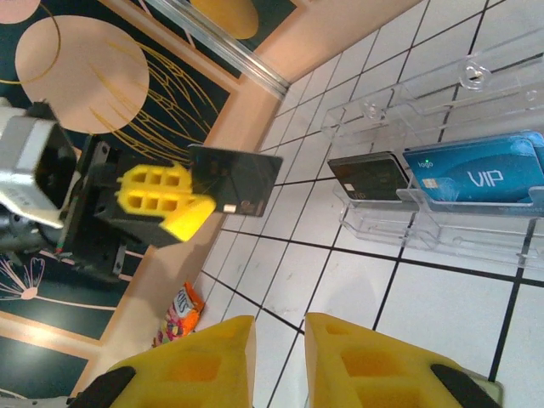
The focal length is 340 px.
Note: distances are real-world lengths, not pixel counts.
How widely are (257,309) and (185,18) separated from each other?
692mm

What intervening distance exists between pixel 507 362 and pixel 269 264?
1.090 feet

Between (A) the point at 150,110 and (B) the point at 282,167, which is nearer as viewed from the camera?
(B) the point at 282,167

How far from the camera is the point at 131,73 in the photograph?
75.4 centimetres

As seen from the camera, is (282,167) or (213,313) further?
(282,167)

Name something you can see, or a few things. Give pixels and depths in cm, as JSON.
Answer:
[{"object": "blue card", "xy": [476, 175], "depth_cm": 21.7}, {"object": "dark credit card", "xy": [235, 181], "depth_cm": 21.1}]

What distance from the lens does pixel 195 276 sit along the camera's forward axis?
0.760m

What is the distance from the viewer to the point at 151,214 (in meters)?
0.225

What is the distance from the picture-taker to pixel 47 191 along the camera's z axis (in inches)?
7.62

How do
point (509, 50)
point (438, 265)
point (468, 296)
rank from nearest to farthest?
1. point (468, 296)
2. point (438, 265)
3. point (509, 50)

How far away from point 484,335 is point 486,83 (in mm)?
234

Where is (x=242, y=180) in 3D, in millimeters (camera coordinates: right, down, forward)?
(-18, -17, 210)

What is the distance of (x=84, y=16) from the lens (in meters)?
0.712

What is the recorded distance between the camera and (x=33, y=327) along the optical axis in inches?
26.16

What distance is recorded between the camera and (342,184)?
344 mm

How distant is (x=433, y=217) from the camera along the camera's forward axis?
0.293m

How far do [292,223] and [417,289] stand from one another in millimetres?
246

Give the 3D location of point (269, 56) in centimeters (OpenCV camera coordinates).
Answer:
(-0.7, -37.4, 82.8)
